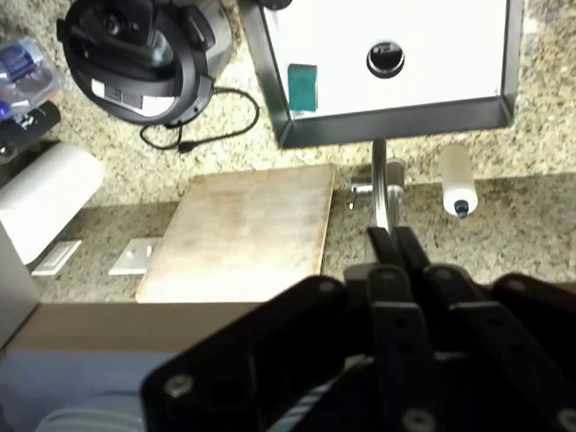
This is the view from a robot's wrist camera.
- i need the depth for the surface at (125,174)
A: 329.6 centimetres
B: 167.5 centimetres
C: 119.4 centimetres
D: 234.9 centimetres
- C
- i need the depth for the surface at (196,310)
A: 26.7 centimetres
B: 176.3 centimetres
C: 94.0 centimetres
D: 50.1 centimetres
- D
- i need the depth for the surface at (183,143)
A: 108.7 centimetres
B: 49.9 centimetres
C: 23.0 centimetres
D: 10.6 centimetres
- A
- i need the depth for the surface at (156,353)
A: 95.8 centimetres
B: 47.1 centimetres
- B
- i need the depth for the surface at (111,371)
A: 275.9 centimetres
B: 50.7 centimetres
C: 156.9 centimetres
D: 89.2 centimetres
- B
